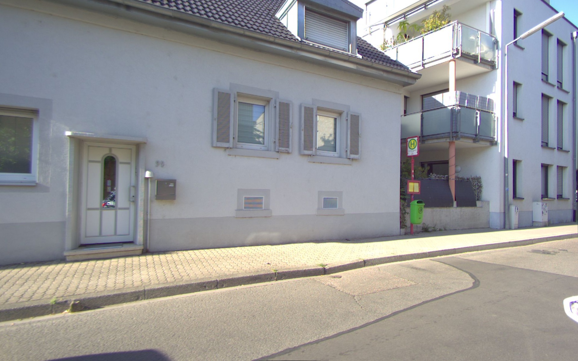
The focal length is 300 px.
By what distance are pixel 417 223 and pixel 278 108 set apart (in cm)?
631

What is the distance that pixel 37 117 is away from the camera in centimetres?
520

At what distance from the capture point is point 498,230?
9.53m

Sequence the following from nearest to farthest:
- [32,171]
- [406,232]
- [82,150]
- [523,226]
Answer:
[32,171] < [82,150] < [406,232] < [523,226]

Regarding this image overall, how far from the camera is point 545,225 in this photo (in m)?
11.2

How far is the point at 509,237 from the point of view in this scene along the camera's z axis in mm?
9063

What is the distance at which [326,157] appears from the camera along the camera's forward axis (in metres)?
8.01

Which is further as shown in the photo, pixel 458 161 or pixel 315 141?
pixel 458 161

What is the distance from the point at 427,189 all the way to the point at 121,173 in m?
9.45

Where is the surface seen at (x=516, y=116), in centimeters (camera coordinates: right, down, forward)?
(959, -271, 1261)

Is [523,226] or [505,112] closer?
[523,226]

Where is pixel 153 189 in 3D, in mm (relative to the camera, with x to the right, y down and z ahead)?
(-2800, 122, 6038)

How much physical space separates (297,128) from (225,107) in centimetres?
188

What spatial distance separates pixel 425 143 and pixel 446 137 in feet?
7.19

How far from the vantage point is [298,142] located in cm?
753

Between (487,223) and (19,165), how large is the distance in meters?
13.9

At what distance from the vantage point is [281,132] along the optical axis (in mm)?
7292

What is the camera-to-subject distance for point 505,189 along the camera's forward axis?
12.1 m

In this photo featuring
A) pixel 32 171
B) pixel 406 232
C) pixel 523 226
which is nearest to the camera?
pixel 32 171

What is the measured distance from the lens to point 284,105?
24.1 feet

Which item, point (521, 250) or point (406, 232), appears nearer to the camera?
point (521, 250)

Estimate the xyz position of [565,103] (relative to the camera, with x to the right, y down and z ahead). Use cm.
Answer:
(1430, -395, 1543)

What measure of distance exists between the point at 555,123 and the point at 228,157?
1752 cm
